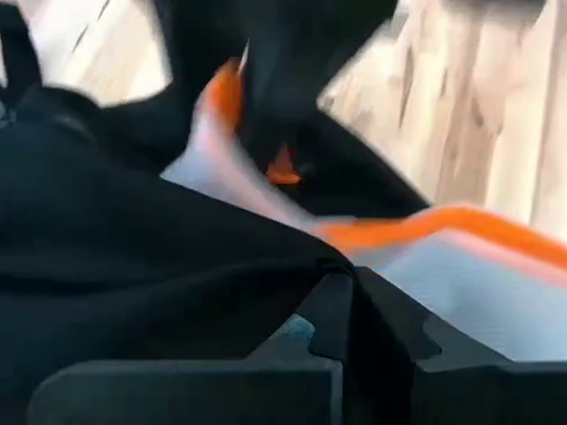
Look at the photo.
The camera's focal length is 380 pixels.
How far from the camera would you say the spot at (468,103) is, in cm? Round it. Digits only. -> 39
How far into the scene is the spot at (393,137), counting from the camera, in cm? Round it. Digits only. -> 37
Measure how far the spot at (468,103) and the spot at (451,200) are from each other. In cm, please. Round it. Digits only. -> 11
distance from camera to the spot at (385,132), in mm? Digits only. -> 369
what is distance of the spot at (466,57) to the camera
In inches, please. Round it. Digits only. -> 16
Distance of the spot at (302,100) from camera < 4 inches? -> nope
